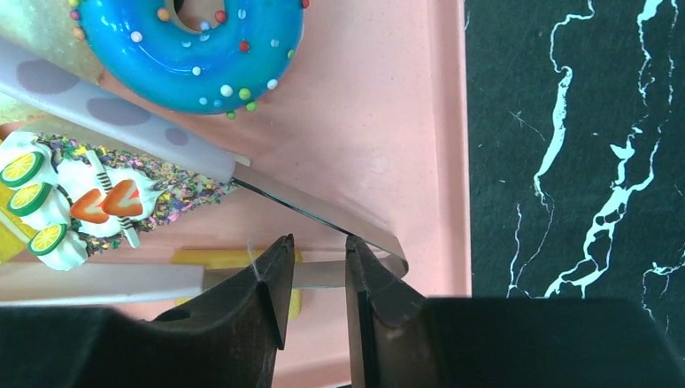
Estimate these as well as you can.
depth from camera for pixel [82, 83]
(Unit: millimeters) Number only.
101
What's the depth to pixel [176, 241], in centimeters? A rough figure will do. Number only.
16
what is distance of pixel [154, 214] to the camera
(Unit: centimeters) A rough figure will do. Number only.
13
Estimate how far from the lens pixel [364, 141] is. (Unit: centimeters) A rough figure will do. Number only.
16
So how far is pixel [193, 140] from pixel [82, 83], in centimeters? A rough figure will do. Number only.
3
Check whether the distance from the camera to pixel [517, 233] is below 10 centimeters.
no
